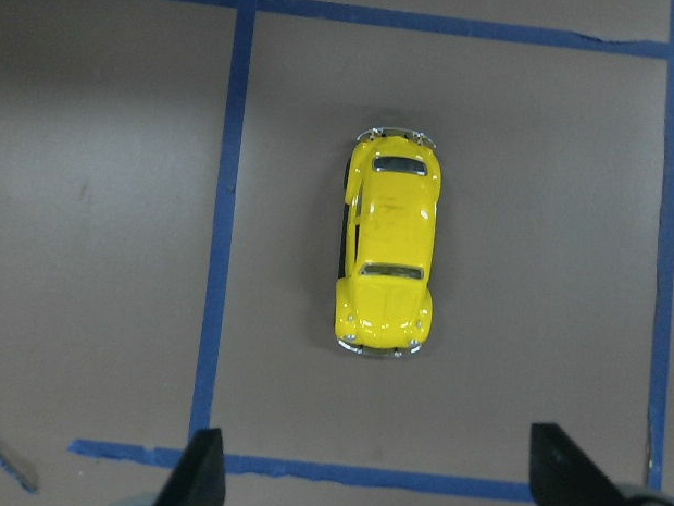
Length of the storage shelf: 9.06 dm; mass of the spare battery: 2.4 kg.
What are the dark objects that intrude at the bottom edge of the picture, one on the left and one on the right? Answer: The gripper's fingers.
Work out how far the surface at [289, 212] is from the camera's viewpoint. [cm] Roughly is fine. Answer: 27 cm
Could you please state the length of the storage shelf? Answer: The length of the storage shelf is 9.06 dm.
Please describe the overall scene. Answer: A small vehicle rests on a plain greyish surface, seen from above. Strips of blue tape mark out a rectangular area around it. Dark shapes intrude at the lower edge of the view.
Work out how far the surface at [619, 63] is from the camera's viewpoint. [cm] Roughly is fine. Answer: 28 cm
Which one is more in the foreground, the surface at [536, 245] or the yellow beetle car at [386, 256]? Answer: the yellow beetle car at [386, 256]
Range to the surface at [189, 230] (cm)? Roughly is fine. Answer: 27 cm
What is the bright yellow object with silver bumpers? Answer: It is a toy car shaped like a classic Beetle.
